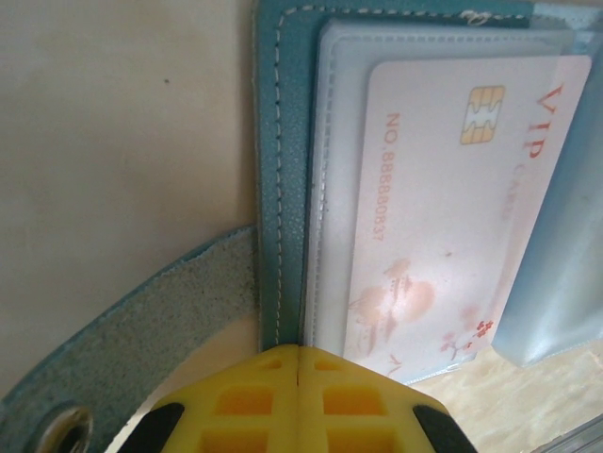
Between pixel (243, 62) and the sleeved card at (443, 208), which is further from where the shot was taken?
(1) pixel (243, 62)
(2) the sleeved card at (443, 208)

(2) the sleeved card at (443, 208)

